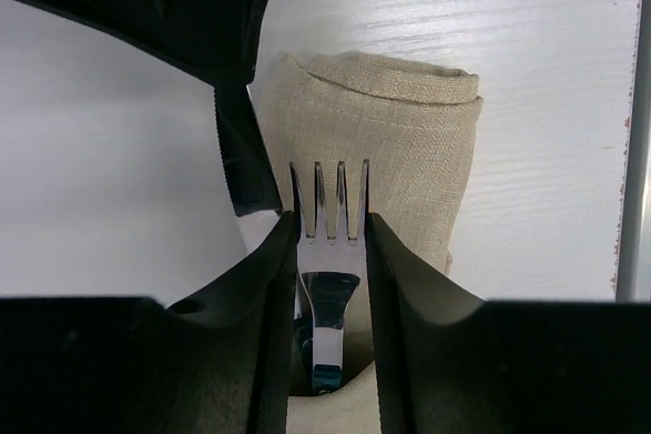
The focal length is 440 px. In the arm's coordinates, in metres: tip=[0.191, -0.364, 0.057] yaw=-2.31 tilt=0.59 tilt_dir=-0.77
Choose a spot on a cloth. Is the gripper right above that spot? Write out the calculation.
Cloth: pixel (352, 108)
Going straight down, the gripper lands at: (331, 211)
Offset right in the picture: about 0.008 m
Offset up in the picture: about 0.037 m
Picture right, in the arm's axes = (cos(yaw), sin(yaw)) = (cos(-2.31), sin(-2.31)) = (-0.674, -0.739)
Picture up, in the arm's axes = (-sin(yaw), cos(yaw)) = (0.739, -0.674)
Move = offset right * picture right + offset up * picture up = 0.008 * (-0.674, -0.739) + 0.037 * (0.739, -0.674) = (0.022, -0.031) m
Goal = tip + move = (0.191, -0.364) + (0.022, -0.031) = (0.213, -0.395) m
Length of the move = sqrt(0.022^2 + (-0.031)^2) = 0.038 m
Lined up (within 0.02 m)? 0.038 >= 0.02, so no
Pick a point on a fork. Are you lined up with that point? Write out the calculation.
Fork: pixel (332, 263)
Going straight down, the gripper lands at: (331, 211)
Offset right in the picture: about 0.000 m
Offset up in the picture: about -0.020 m
Picture right, in the arm's axes = (cos(yaw), sin(yaw)) = (cos(-2.31), sin(-2.31)) = (-0.674, -0.739)
Picture up, in the arm's axes = (-sin(yaw), cos(yaw)) = (0.739, -0.674)
Move = offset right * picture right + offset up * picture up = 0.000 * (-0.674, -0.739) + (-0.020) * (0.739, -0.674) = (-0.015, 0.013) m
Goal = tip + move = (0.191, -0.364) + (-0.015, 0.013) = (0.176, -0.351) m
Length of the move = sqrt((-0.015)^2 + 0.013^2) = 0.01985 m
Lined up (within 0.02 m)? 0.01985 < 0.02, so yes
